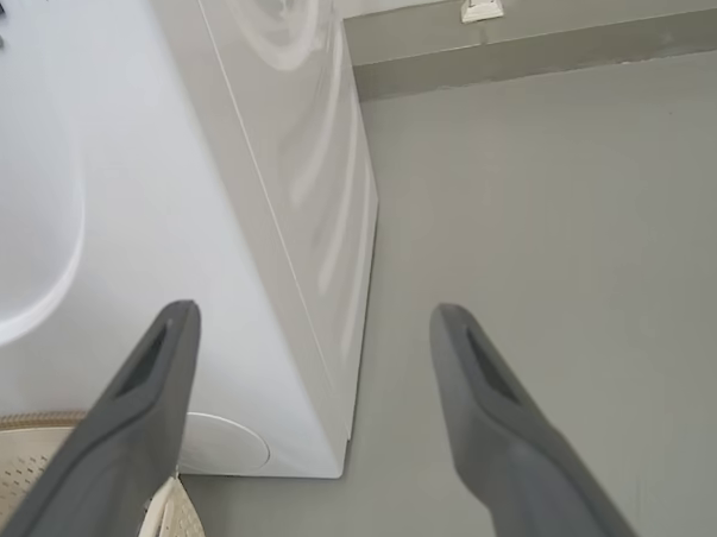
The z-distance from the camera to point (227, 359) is 16.0 in.
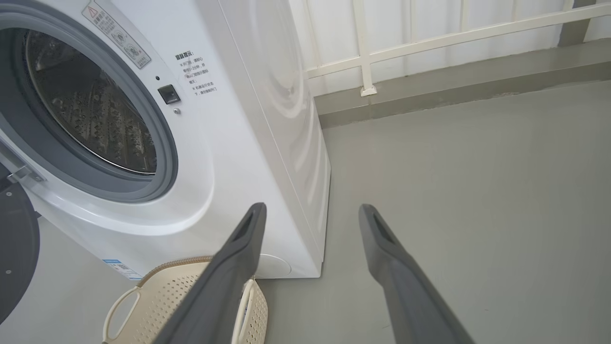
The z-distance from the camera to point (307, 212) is 18.3 in.
